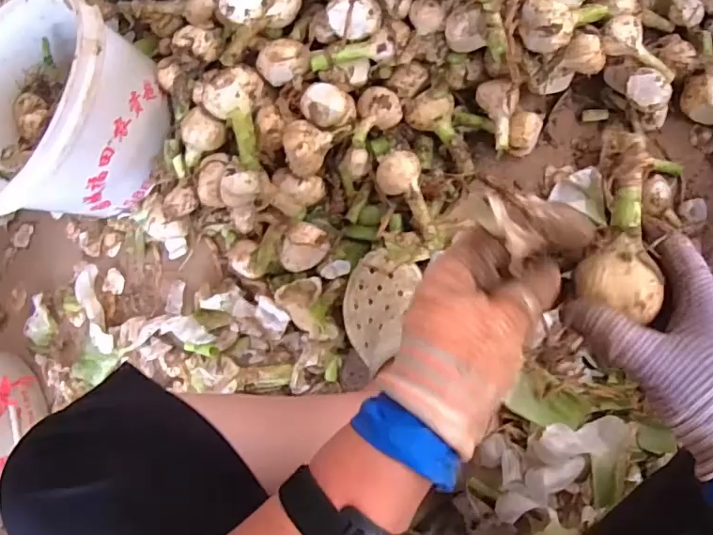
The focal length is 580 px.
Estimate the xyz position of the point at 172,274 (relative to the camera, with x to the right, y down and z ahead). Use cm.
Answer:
(-23.1, 0.1, 70.1)

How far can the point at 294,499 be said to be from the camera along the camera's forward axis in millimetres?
259

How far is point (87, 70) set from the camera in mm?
496

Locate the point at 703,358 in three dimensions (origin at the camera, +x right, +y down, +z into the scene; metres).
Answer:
(0.161, 0.039, 0.234)

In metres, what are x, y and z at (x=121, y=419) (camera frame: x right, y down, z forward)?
(-0.169, 0.097, 0.375)

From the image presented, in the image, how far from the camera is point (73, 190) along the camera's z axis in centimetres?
58.7

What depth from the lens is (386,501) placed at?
0.811ft

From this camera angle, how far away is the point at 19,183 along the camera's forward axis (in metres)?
0.504

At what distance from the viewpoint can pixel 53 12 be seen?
23.18 inches

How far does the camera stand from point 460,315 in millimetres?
251

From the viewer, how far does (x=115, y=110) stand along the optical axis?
1.867ft

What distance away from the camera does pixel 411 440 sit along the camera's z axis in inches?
9.90
